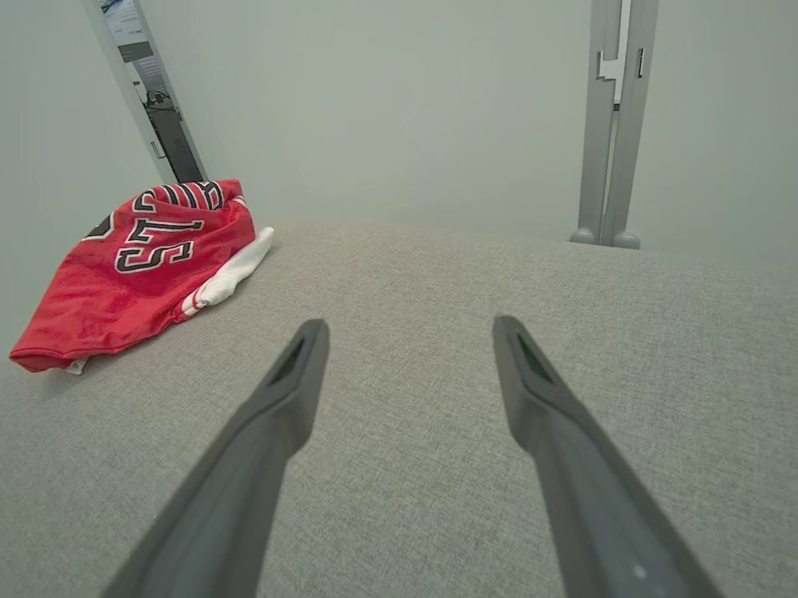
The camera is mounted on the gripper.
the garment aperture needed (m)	0.11
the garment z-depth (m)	0.37
